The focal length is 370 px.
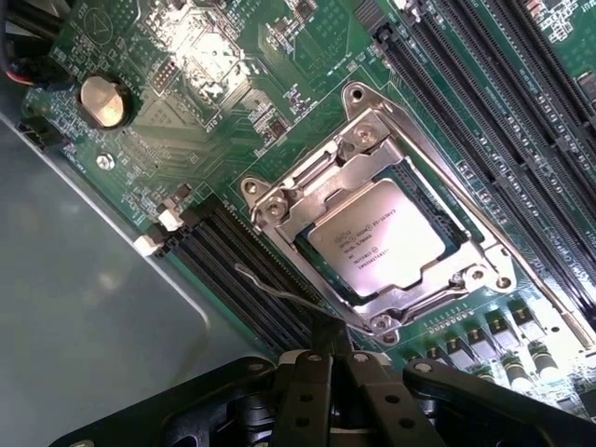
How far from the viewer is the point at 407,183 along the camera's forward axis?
0.133 m

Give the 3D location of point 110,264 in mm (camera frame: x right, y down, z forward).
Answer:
(-83, 16, 161)

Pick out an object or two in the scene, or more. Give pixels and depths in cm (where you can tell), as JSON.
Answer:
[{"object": "green motherboard", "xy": [234, 113], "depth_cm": 14.2}, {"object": "CPU cover", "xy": [320, 186], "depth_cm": 13.9}, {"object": "thin wire locking lever", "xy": [288, 296]}]

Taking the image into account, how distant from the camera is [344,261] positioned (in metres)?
0.150

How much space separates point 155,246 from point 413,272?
10.9cm

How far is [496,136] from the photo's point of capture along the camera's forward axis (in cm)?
11.7

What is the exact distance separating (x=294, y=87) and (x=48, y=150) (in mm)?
113

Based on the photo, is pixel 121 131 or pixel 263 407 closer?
pixel 263 407

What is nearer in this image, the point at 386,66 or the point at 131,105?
the point at 386,66

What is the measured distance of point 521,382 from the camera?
15.7 cm

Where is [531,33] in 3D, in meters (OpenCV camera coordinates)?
(0.068, -0.057, 0.106)

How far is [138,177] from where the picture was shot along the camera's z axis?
6.53 inches

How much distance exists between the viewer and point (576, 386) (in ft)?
0.528

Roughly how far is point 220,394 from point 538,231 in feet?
0.391

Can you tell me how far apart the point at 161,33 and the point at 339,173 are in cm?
8.5

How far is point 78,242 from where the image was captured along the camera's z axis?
0.510 ft

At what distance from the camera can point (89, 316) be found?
5.59 inches

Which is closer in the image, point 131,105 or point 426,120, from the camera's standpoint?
point 426,120
